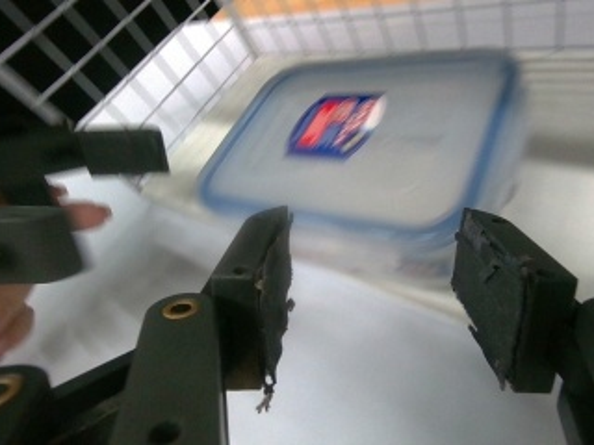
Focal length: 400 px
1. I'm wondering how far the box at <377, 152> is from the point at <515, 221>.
About 67 millimetres.
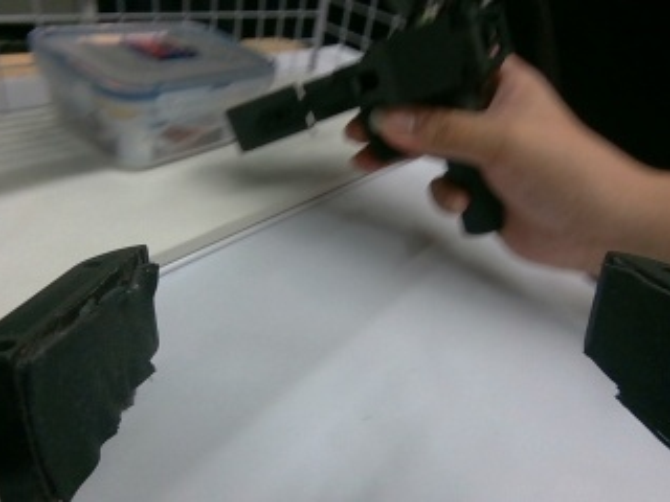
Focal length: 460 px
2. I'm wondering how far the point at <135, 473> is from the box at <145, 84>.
About 178 millimetres.
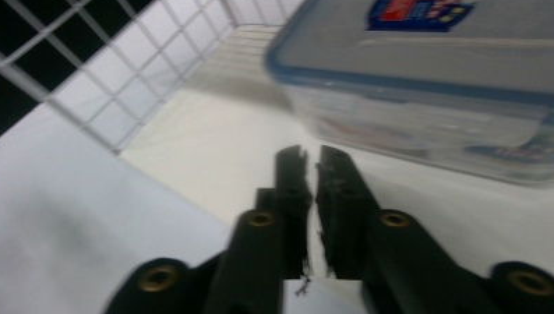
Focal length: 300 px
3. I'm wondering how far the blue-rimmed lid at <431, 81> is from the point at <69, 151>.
About 308 millimetres.
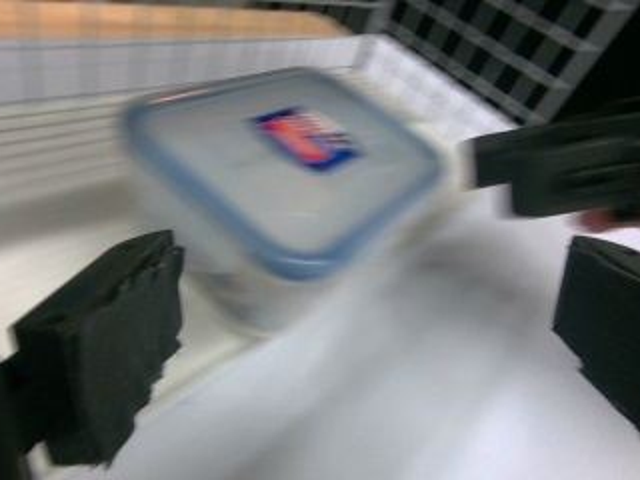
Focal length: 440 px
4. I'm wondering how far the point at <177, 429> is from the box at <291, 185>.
About 90 millimetres.
